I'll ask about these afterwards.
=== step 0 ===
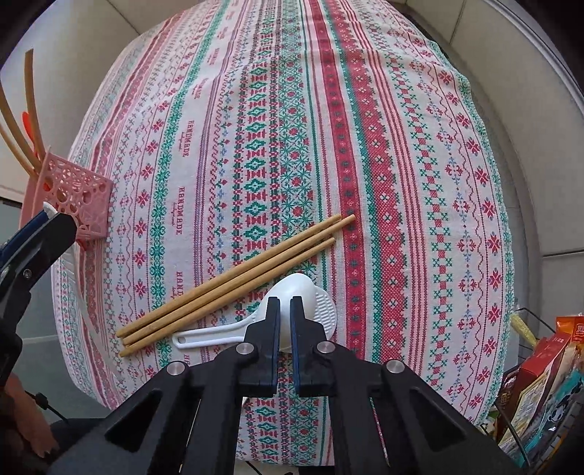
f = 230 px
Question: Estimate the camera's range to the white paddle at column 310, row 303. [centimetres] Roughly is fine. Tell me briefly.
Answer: Its depth is about 14 cm.

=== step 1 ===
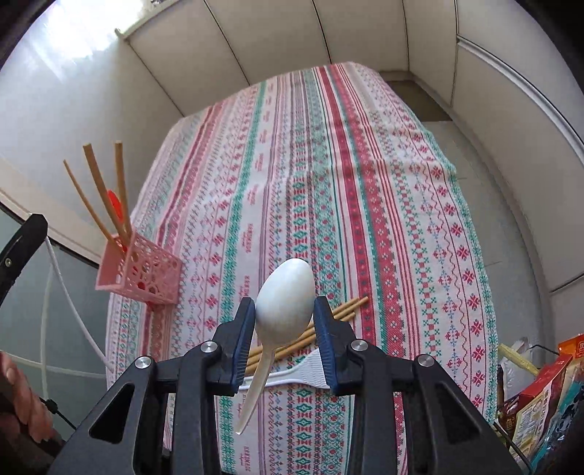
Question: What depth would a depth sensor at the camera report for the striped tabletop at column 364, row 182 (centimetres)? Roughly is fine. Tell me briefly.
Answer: The striped tabletop at column 364, row 182 sits about 27 cm away.

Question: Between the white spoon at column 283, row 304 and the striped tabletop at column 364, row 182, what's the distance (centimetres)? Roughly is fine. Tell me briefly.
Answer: About 22 cm, straight-line.

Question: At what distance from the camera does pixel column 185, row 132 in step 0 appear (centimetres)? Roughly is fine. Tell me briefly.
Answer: It's roughly 18 cm from the lens.

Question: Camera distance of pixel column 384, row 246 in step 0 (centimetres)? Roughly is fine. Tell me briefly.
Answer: That's 14 cm.

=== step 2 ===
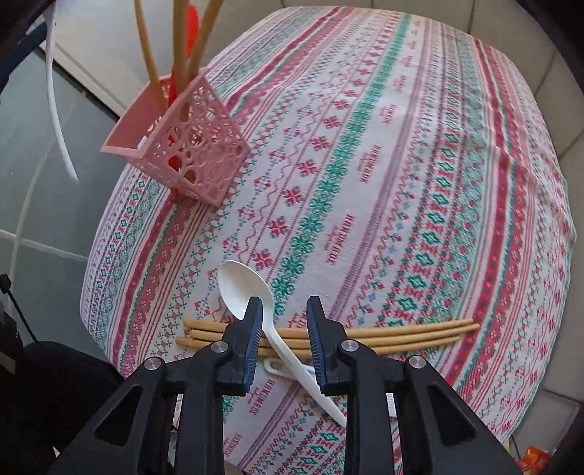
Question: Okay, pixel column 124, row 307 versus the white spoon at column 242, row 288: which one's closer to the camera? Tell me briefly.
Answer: The white spoon at column 242, row 288 is the nearer one.

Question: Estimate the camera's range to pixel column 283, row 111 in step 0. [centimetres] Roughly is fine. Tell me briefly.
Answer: Estimated at 16 cm.

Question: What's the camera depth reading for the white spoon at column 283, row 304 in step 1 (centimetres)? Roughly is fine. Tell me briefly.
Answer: Approximately 12 cm.

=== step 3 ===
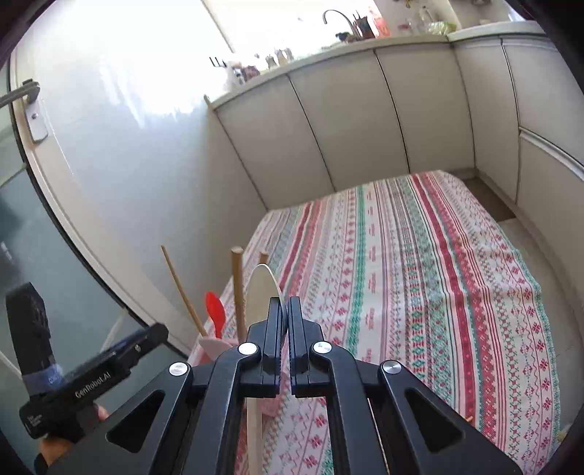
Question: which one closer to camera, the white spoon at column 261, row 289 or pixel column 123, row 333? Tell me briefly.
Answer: The white spoon at column 261, row 289, I think.

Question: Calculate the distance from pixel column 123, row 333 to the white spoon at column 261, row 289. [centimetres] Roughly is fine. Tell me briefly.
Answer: I get 40 cm.

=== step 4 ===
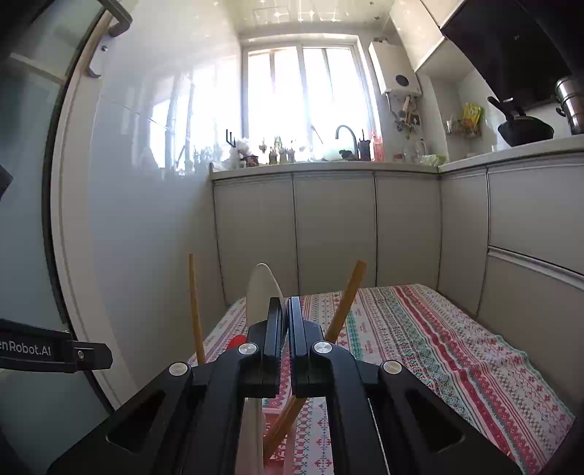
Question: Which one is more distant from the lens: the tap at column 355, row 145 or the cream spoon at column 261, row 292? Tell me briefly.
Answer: the tap

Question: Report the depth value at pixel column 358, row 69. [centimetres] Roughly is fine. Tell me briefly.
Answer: Close to 146 cm.

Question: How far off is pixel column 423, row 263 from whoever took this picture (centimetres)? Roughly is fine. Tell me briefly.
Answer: I'd say 105 cm.

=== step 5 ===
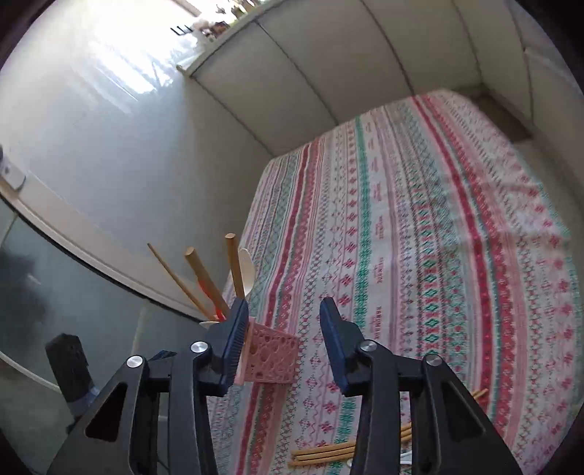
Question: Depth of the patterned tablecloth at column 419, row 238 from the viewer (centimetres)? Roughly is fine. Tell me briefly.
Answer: About 27 cm from the camera.

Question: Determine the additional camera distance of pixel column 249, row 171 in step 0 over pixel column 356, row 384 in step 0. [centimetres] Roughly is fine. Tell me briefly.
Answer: Roughly 11 cm.

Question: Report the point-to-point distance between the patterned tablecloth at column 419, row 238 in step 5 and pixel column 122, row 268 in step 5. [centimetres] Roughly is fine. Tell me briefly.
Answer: Looks like 53 cm.

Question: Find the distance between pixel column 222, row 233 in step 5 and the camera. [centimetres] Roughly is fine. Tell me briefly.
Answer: Maybe 79 cm.

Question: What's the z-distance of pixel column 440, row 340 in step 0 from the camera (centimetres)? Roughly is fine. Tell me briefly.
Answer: Its depth is about 13 cm.

